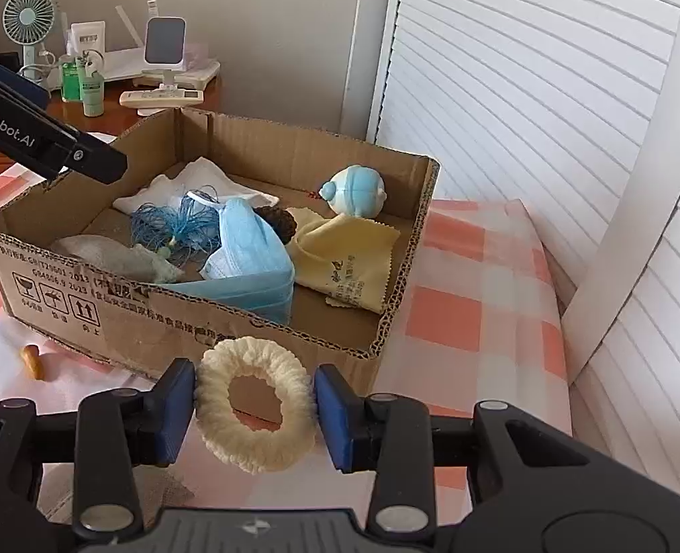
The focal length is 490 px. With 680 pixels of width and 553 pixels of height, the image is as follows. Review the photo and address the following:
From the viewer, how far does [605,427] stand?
0.347 m

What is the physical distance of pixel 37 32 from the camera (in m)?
0.658

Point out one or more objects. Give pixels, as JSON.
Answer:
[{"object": "scrunchie", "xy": [254, 415]}, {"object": "box", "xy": [206, 334]}]

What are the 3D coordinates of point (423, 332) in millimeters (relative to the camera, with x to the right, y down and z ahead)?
(60, 40, 354)

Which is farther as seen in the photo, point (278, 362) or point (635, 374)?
point (635, 374)

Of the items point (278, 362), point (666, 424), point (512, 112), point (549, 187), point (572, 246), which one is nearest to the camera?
point (278, 362)

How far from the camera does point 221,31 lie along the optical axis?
916 mm

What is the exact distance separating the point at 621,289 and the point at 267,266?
0.264 m

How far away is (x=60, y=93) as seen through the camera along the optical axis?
761 millimetres

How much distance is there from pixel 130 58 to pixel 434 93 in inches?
21.87

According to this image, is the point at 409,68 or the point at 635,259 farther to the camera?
the point at 409,68

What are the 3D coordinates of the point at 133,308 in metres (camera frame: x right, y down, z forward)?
(-0.107, 0.018, 0.245)

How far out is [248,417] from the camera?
0.277 metres

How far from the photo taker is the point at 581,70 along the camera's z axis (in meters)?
0.415

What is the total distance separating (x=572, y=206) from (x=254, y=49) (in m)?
0.760

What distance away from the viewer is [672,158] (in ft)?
0.919

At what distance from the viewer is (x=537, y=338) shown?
36.6cm

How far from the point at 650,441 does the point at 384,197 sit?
0.953ft
